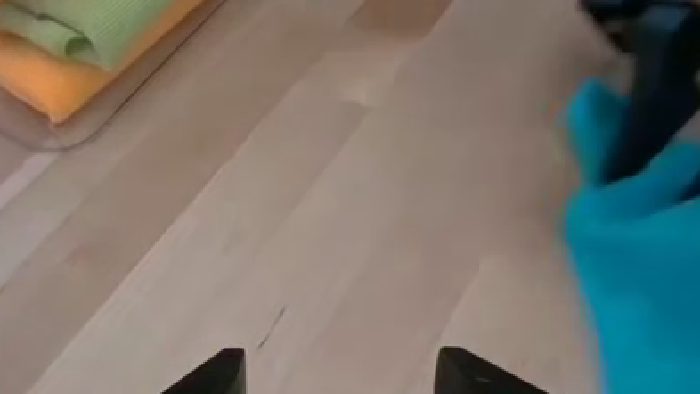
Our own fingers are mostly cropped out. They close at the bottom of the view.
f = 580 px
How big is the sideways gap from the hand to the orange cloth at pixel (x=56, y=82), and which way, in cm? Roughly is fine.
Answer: Left by 13cm
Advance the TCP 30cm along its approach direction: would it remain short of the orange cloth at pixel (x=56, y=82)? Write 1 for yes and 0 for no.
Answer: 0
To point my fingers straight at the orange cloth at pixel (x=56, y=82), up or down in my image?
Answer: Up
